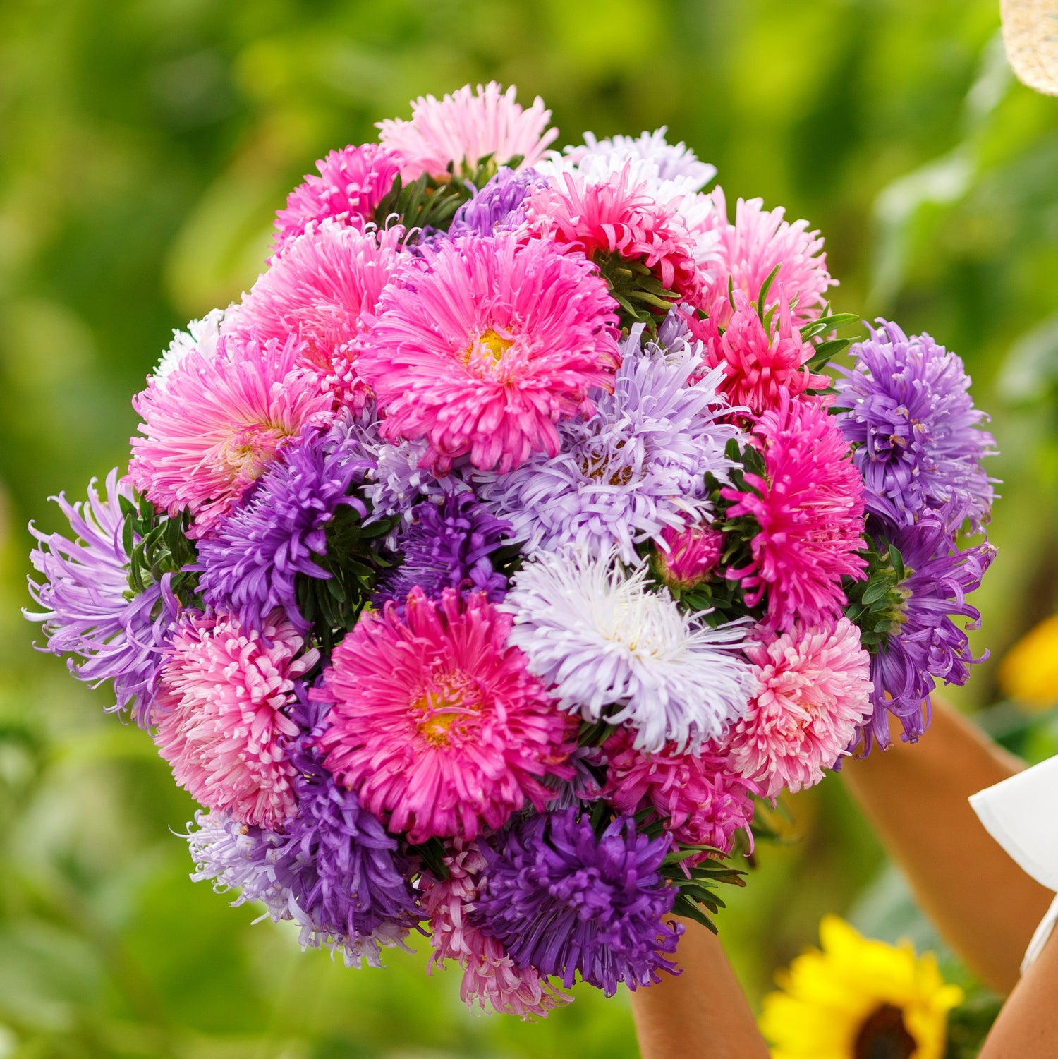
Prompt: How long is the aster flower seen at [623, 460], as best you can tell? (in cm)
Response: Approximately 8.6 centimetres.

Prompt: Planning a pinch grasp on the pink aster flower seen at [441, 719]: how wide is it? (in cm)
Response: Roughly 8.1 centimetres.

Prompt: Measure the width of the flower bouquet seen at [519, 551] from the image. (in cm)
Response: The flower bouquet seen at [519, 551]: about 29.1 centimetres.

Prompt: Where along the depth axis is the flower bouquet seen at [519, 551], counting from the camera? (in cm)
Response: It's roughly 55.2 centimetres from the lens.

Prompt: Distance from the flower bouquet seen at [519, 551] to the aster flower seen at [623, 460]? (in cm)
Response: About 4.7 centimetres.

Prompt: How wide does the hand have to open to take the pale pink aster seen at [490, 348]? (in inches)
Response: Roughly 3.4 inches.

